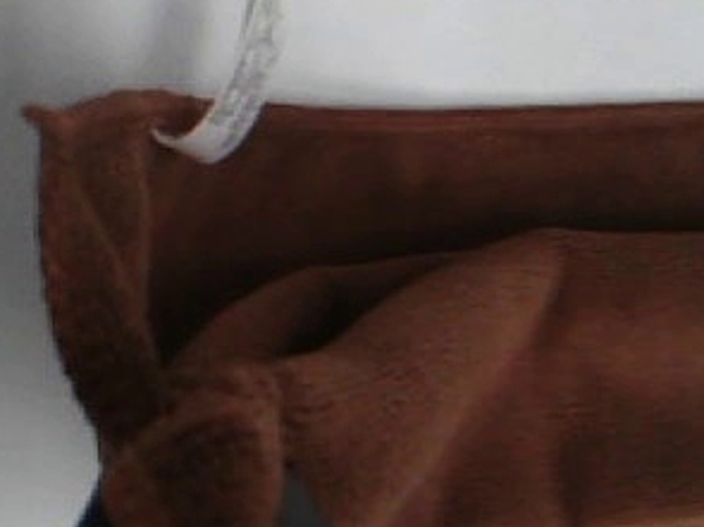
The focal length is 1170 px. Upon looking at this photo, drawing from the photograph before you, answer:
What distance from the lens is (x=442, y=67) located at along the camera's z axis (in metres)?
0.267

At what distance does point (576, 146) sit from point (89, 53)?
0.111m

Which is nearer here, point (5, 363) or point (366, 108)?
point (5, 363)

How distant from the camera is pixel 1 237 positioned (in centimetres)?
22.4

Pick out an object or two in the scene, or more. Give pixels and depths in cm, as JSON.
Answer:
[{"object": "cloth", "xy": [552, 358], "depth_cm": 25.5}, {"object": "small white tag", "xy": [246, 75], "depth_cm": 23.9}]

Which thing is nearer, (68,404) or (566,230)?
(68,404)

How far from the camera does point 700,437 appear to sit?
0.269m

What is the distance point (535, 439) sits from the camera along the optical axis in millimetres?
255

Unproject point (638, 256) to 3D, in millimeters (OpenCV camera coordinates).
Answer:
(61, -2, 267)

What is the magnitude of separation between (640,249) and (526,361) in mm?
39

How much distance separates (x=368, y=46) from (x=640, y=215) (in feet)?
0.244

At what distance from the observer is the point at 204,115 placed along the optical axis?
0.230 metres

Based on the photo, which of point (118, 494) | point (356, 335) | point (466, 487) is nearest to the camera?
point (118, 494)

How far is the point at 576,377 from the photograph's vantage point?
0.845ft

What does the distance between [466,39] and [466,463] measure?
9.4 cm

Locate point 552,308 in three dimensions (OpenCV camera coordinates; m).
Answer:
(0.041, 0.009, 0.255)

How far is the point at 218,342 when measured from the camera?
217 mm

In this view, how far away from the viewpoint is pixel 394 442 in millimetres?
214
